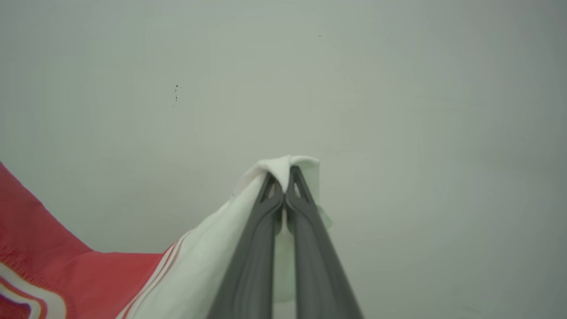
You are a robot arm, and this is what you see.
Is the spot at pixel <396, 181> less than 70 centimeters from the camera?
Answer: yes
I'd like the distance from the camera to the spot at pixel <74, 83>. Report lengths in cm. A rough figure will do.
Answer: 55
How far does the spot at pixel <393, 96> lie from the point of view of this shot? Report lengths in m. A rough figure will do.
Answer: 0.39
